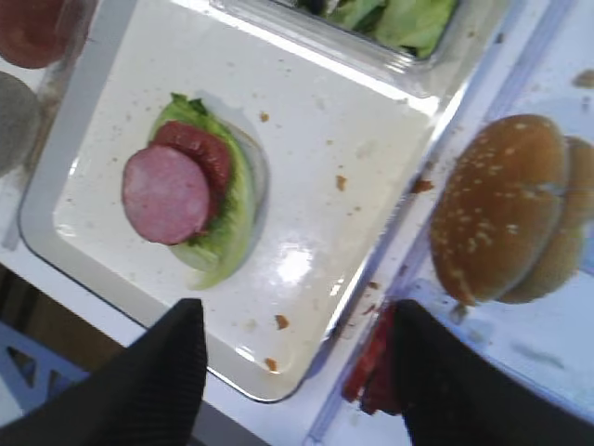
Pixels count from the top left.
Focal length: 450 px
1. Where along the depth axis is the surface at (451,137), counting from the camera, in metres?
Depth: 0.282 m.
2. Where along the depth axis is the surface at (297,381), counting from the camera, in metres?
Depth: 0.310 m.
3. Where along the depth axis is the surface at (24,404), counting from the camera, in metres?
Depth: 0.505 m.
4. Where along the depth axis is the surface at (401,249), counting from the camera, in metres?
Depth: 0.295 m.
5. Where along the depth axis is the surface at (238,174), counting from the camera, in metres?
Depth: 0.296 m.
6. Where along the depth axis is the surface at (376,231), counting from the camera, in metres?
Depth: 0.296 m.
